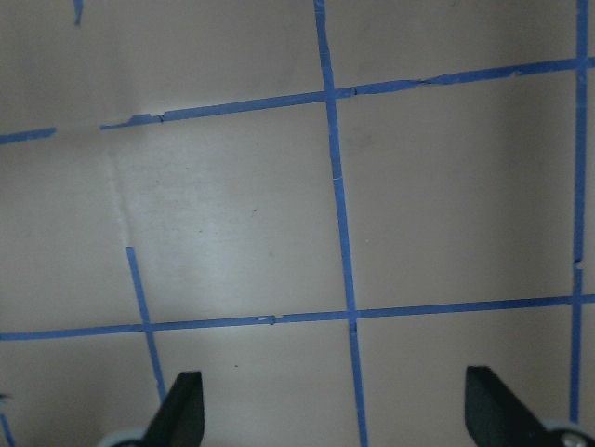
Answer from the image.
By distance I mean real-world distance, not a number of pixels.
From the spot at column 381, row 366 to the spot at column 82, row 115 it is 434mm.
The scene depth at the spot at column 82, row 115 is 462mm.
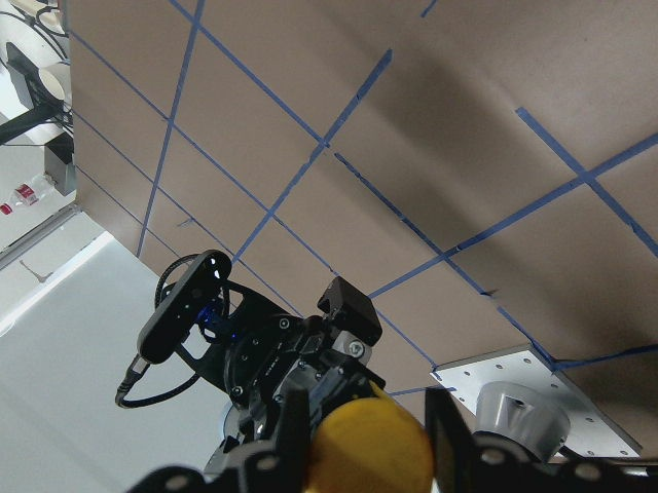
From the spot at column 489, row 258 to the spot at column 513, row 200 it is 108mm.
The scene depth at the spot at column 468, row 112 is 515mm.
